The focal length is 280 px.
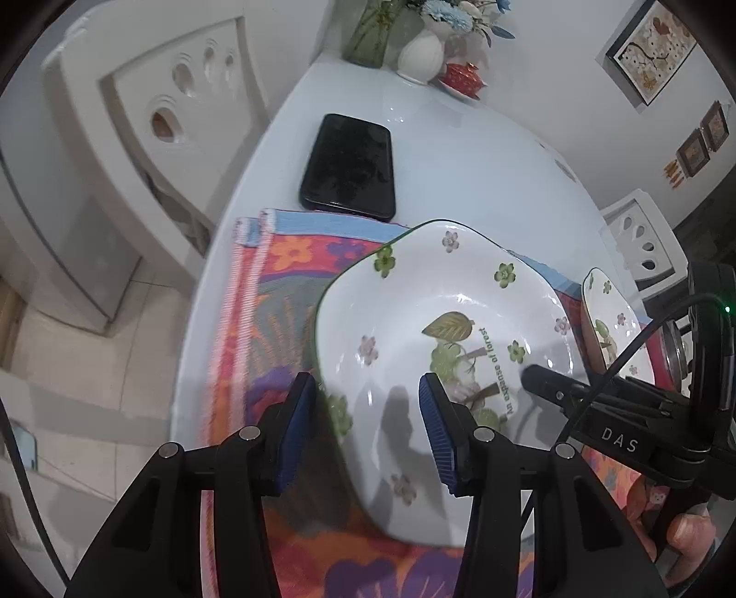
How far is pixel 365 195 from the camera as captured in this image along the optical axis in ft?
0.70

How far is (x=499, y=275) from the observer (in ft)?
0.60

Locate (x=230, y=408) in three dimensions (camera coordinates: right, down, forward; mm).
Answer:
(-64, 48, 117)

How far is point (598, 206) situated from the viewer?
2.585ft

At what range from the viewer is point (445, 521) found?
0.310 feet

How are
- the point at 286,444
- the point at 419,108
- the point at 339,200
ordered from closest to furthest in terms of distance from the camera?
1. the point at 286,444
2. the point at 339,200
3. the point at 419,108

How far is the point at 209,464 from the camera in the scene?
62 millimetres

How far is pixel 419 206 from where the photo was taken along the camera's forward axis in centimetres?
24.1

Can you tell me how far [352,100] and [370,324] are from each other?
0.35m

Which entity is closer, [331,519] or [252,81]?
[331,519]

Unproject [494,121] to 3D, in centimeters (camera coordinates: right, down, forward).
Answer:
(30.9, -44.4, 51.8)

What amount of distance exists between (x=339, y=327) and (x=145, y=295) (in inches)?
40.96

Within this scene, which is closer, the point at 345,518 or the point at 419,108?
the point at 345,518

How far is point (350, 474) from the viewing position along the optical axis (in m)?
0.09

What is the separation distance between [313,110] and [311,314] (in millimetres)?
273

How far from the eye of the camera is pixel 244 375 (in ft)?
0.41

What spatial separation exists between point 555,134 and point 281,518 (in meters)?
1.06

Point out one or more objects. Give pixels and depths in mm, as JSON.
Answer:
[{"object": "black phone", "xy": [350, 165], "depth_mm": 226}]
